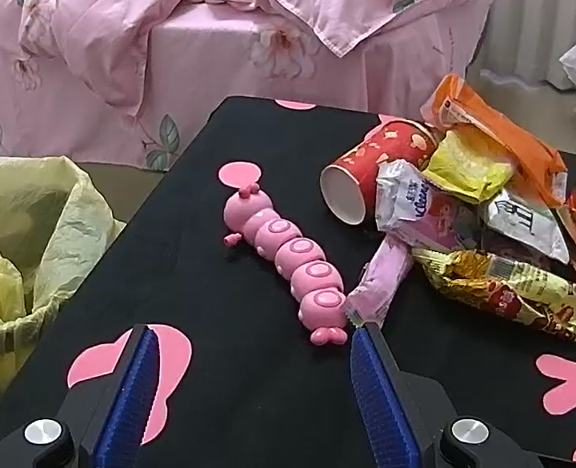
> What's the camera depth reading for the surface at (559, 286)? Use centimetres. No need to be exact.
Looks like 31 centimeters.
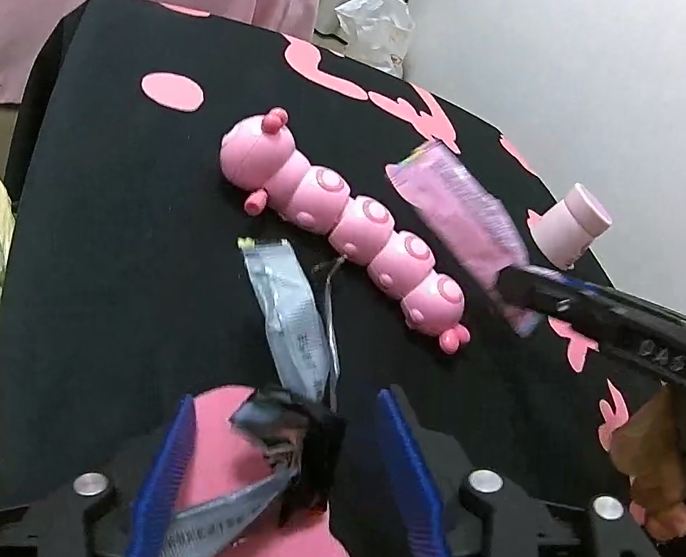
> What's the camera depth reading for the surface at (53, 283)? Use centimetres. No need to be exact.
Looks like 12 centimeters.
